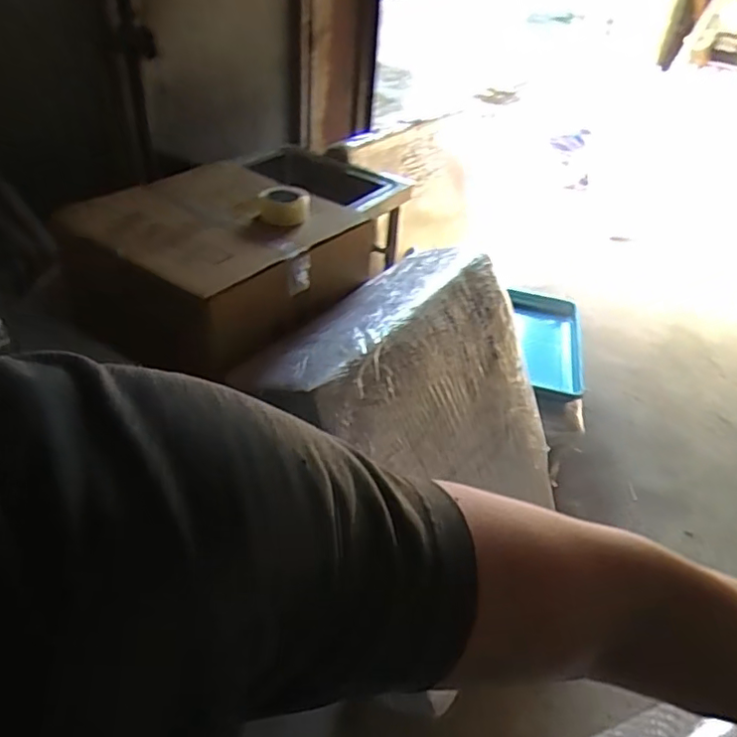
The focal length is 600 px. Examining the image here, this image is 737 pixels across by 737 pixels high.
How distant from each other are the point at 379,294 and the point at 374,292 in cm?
3.0

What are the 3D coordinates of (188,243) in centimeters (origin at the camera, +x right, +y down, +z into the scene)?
(-38.7, -26.7, 129.6)

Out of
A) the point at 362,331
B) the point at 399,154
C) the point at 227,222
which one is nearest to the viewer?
the point at 362,331

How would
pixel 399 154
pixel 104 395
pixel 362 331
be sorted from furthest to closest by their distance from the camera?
1. pixel 399 154
2. pixel 362 331
3. pixel 104 395

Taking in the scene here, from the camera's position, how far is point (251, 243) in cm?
128.7

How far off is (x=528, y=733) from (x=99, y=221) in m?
1.54

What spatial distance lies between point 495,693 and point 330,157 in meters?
1.72

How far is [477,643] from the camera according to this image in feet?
0.82

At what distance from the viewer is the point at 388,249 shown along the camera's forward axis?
2.32 meters

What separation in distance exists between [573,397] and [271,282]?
106.3 centimetres

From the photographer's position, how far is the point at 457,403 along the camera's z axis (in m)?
1.33

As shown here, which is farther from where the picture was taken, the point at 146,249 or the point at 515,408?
the point at 515,408

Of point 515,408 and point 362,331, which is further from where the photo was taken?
point 515,408

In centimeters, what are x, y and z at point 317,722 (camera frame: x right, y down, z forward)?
(-12.3, 85.4, 145.7)

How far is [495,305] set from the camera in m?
1.49

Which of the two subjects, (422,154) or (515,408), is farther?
(422,154)

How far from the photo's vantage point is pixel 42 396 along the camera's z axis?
17.4cm

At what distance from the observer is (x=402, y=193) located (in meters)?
2.01

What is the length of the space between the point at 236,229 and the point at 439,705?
1163 millimetres

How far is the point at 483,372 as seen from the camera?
4.617ft

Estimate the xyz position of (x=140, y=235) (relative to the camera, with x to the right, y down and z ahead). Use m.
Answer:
(-0.475, -0.276, 1.259)

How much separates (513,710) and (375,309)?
104.7 cm

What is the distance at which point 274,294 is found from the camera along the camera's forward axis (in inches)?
52.19
